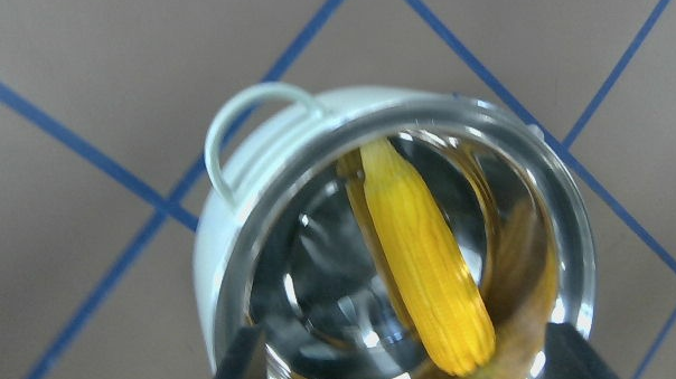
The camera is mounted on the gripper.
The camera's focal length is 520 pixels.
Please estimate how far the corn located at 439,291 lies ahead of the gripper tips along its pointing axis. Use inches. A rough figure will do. 7 in
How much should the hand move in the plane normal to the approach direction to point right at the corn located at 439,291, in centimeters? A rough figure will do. 4 cm right, then 5 cm down
